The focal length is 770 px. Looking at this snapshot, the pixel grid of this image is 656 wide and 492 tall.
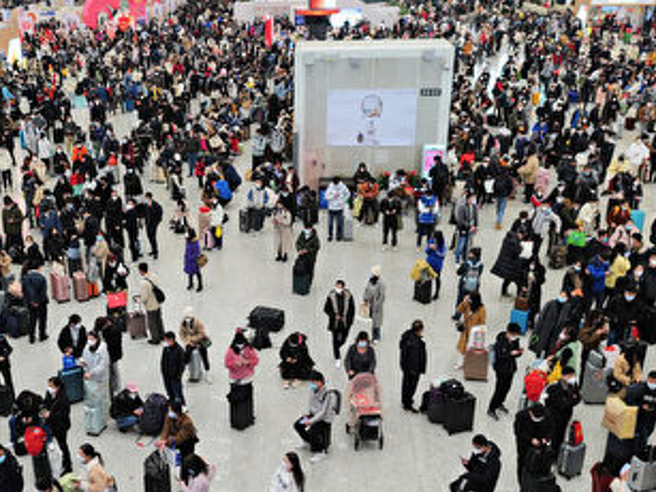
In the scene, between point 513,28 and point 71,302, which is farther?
point 513,28

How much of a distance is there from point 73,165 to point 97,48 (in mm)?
21218

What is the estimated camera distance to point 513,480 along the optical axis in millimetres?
8508

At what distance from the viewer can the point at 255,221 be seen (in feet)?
50.4

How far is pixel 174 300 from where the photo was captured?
12.5m

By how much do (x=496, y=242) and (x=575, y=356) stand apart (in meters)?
6.14

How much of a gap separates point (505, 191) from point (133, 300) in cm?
791

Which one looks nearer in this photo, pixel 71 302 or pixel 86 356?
pixel 86 356

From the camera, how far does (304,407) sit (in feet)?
31.6

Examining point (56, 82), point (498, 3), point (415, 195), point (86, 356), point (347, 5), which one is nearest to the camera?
point (86, 356)

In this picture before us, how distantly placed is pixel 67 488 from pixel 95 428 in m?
1.98

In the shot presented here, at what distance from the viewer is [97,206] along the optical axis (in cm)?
1319

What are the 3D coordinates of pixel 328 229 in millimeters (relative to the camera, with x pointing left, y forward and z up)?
(44, 15386, 319)

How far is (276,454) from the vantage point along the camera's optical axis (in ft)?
28.5

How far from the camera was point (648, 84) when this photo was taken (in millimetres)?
24064

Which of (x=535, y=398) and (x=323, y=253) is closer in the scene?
(x=535, y=398)

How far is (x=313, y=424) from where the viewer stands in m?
8.34

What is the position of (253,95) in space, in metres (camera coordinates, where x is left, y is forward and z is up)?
(2.39, 23.94, 4.71)

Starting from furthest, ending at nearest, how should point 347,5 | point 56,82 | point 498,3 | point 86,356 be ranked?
point 498,3 > point 347,5 > point 56,82 > point 86,356

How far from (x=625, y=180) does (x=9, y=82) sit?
19.3 m

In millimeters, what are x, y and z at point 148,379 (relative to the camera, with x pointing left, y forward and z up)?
(2430, 10159, -1801)

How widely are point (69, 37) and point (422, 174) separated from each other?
1068 inches

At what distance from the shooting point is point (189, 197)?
17528 mm
